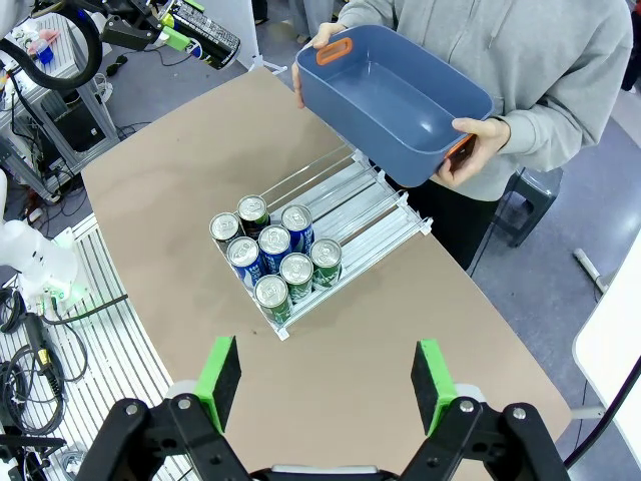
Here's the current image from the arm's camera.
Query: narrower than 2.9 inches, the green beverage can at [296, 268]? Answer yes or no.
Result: Yes.
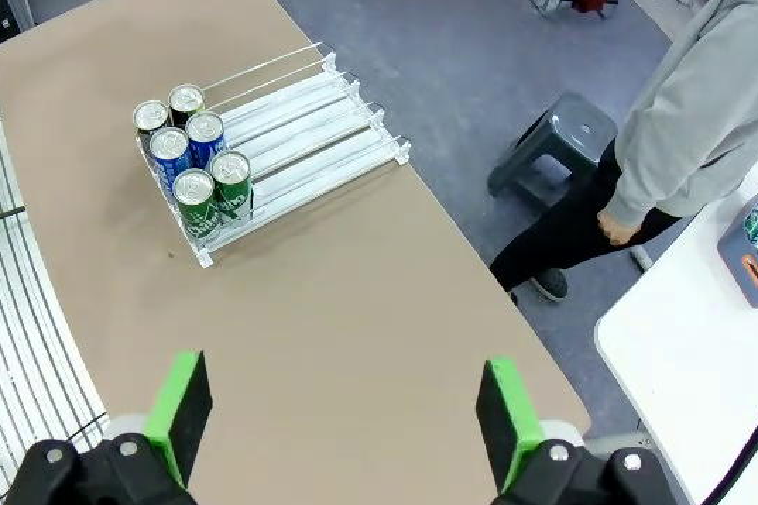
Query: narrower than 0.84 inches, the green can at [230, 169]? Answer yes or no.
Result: No.
